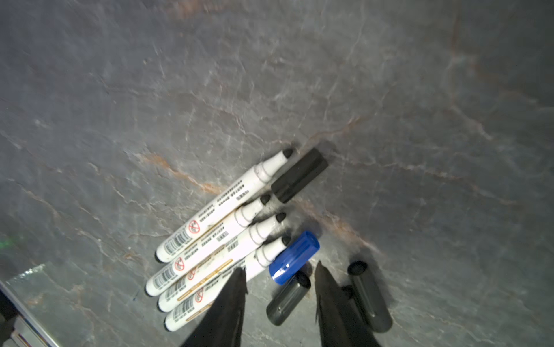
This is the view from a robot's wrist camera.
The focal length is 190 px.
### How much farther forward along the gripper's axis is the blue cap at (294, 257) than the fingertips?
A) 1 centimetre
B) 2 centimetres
B) 2 centimetres

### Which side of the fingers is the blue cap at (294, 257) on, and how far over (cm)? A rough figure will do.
right by 1 centimetre

